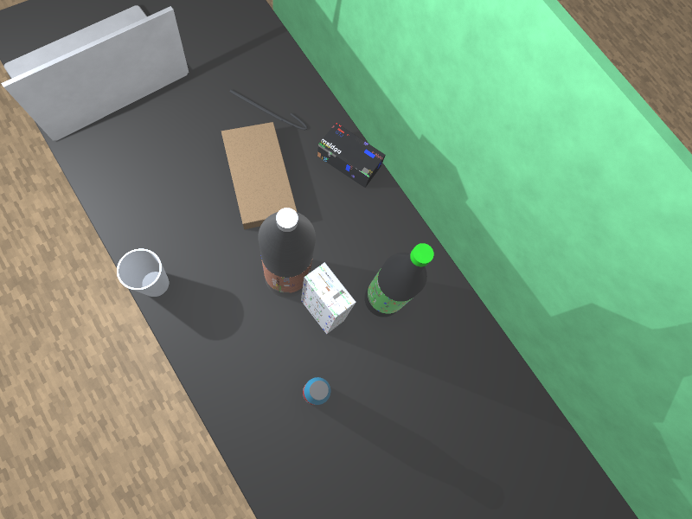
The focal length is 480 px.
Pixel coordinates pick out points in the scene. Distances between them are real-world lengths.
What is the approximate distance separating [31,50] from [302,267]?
0.812 metres

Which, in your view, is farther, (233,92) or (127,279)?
(233,92)

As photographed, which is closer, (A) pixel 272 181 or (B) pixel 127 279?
(B) pixel 127 279

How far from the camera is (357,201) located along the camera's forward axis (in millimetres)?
1019

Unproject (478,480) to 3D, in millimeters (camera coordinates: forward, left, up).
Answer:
(884, -245, -409)

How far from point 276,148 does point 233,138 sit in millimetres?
91

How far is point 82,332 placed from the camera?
5.003ft

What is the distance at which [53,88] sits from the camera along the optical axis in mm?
854

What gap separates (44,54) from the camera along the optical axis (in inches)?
40.22

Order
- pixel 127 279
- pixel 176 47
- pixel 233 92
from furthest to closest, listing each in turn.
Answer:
pixel 233 92
pixel 176 47
pixel 127 279

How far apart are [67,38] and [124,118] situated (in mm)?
229

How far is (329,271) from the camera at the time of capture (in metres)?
0.776

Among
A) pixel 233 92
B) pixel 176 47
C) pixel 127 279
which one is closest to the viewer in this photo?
pixel 127 279

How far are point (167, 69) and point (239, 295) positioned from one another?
0.501 meters

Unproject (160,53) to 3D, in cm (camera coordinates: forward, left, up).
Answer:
(94.6, 36.7, 40.8)

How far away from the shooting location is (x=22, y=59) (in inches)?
39.85

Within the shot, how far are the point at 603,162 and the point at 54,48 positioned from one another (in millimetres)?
1109

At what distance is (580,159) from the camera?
2.564 ft

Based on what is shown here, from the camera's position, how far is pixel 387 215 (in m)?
1.018

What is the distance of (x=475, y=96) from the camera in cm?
92.3

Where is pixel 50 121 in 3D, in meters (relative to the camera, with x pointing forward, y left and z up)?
(0.920, 0.568, 0.265)

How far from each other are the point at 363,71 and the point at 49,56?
717mm
